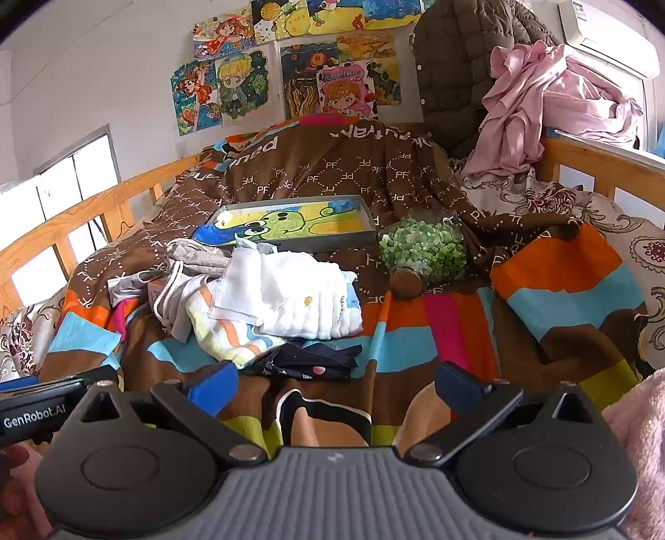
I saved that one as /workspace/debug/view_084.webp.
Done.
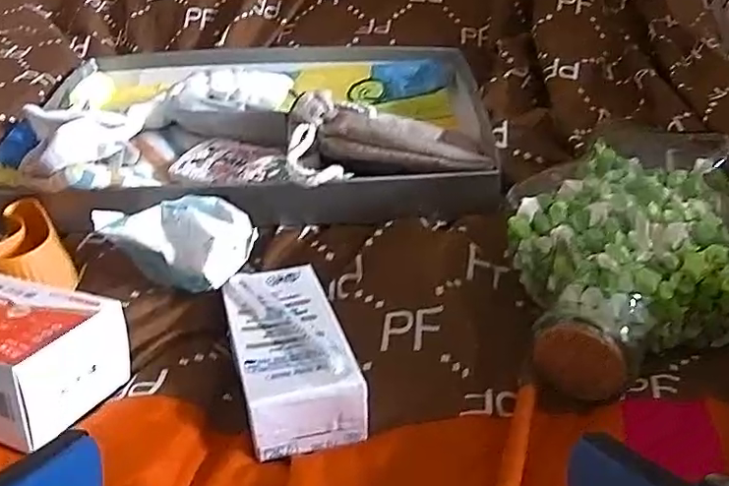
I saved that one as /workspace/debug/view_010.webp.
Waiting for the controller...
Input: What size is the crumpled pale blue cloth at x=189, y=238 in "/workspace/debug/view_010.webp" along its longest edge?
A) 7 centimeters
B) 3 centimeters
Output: A) 7 centimeters
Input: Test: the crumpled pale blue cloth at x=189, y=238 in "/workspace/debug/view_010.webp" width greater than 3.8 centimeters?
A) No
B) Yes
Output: B) Yes
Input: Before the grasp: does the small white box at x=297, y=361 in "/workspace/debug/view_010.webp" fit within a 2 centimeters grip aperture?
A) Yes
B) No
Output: B) No
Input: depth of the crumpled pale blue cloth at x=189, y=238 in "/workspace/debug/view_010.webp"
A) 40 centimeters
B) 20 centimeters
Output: A) 40 centimeters
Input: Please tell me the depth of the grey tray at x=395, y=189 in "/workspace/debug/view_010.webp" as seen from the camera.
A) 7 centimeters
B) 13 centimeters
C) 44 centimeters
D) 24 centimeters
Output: C) 44 centimeters
